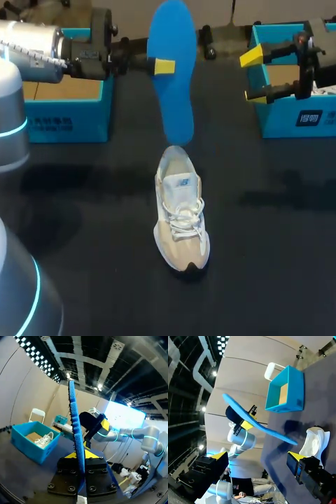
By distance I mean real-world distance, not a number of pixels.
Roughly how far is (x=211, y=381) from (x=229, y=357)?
4.608 m

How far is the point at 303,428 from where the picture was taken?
1.404 feet

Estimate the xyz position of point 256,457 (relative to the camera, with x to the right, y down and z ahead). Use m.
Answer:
(0.114, 1.062, 2.123)

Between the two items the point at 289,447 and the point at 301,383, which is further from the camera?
the point at 289,447

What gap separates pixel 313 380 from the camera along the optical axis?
1.191 feet

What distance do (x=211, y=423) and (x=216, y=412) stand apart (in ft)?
0.990

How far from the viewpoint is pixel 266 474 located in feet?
7.073

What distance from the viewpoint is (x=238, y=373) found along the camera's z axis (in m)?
1.706

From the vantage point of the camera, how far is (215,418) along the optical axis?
167.1 centimetres

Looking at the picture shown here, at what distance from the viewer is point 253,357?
155.8 centimetres

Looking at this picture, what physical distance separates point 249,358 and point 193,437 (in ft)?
21.408

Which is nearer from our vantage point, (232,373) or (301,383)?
(301,383)

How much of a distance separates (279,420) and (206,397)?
6.231 m

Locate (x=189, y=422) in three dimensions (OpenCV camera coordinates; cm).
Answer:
(-444.6, 15.5, 462.1)

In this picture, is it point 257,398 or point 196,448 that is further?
point 196,448

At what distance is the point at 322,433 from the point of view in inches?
9.47

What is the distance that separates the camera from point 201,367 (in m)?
3.798

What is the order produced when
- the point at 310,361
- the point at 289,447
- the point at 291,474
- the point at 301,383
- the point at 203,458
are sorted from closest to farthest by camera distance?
the point at 203,458
the point at 291,474
the point at 301,383
the point at 289,447
the point at 310,361

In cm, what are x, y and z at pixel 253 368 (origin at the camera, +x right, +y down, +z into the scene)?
(0.2, -123.0, 169.6)

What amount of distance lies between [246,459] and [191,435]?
5.232 m

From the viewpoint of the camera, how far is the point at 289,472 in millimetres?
441

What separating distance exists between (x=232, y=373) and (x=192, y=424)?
538.1 cm

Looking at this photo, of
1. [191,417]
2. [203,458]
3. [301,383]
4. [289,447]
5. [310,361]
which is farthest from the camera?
[191,417]
